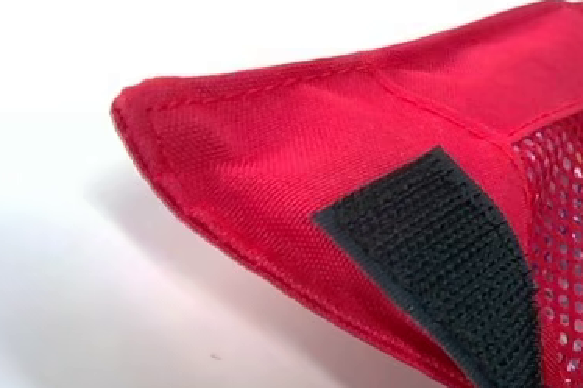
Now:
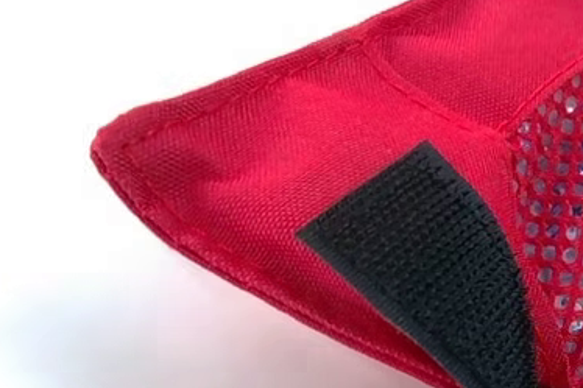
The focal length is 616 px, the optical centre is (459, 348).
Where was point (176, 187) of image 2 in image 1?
moved
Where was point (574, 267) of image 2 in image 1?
moved
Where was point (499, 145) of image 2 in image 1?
moved
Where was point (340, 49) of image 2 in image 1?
moved
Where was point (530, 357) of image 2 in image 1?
on the gripper
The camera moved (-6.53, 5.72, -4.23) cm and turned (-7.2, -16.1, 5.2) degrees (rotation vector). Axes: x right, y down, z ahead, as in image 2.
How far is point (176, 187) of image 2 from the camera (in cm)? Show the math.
Match in image 1: it moved, so can't triangulate
Depth ≈ 8.3 cm
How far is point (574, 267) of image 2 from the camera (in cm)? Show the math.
Match in image 1: it moved, so can't triangulate
Depth ≈ 11.3 cm
